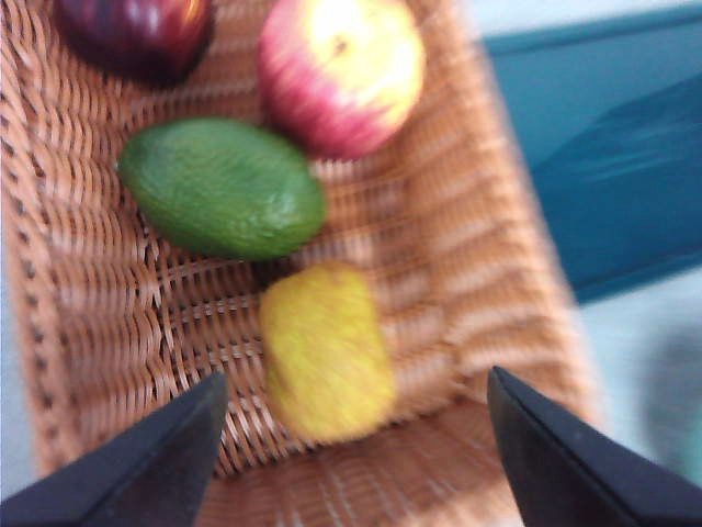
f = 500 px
Imagine showing someone this image flipped left-to-right; which object would they see farther left, the red-and-yellow apple or the flat green fruit at pixel (221, 187)?
[A] the red-and-yellow apple
[B] the flat green fruit
Answer:
A
If this image were projected onto a see-through screen, is the dark red fruit at pixel (138, 33) on the left or right for viewers behind the screen?
[A] left
[B] right
Answer:
B
Sorting by position in the frame with the highest in the image listed first, which of the golden fruit or the flat green fruit at pixel (221, 187) comes first?
[A] the flat green fruit
[B] the golden fruit
Answer:
A
Cutting the photo along a vertical line between the red-and-yellow apple and the flat green fruit at pixel (221, 187), which half, right or left, would the flat green fruit at pixel (221, 187) end up in?
[A] left
[B] right
Answer:
A
